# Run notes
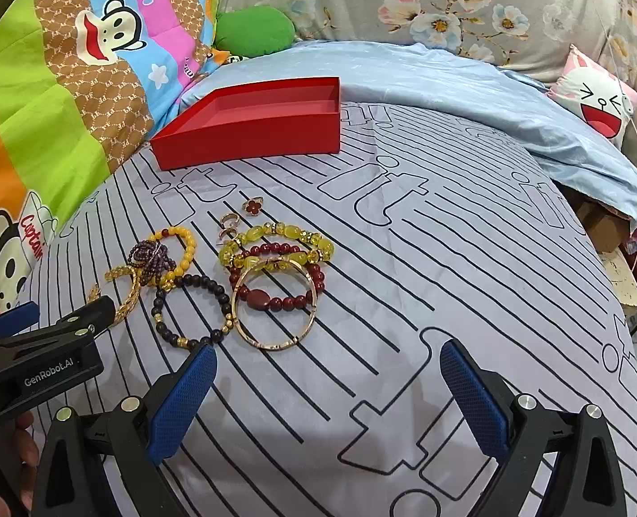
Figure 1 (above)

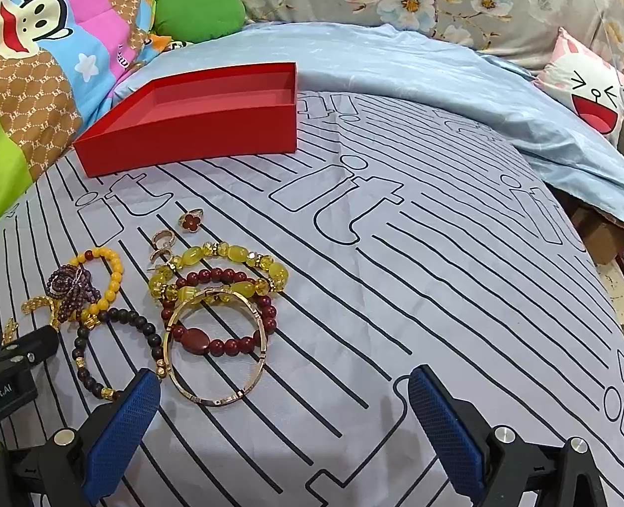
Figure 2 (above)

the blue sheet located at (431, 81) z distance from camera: 45 cm
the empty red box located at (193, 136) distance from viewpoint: 26 cm
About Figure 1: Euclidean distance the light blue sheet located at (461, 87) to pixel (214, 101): 52 cm
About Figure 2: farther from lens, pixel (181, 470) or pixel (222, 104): Pixel (222, 104)
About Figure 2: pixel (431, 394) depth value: 9 cm
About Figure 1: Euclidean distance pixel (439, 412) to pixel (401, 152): 28 cm
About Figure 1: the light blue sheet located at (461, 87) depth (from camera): 48 cm
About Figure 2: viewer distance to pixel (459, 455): 7 cm
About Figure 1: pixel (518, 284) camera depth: 17 cm
